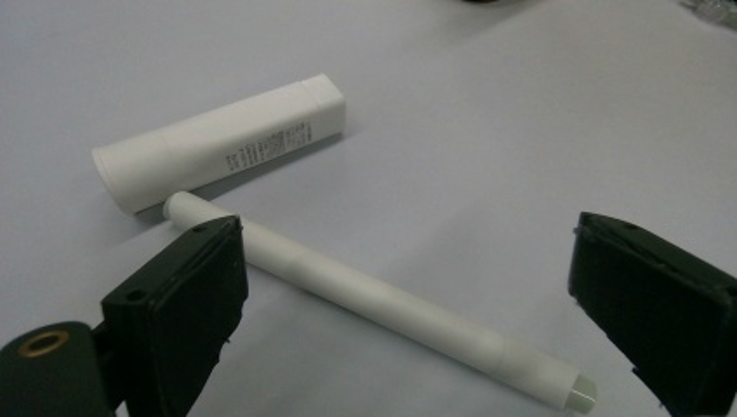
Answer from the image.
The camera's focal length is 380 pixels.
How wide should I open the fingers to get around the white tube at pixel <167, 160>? approximately 2.3 cm
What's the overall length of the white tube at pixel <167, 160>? approximately 8.8 cm
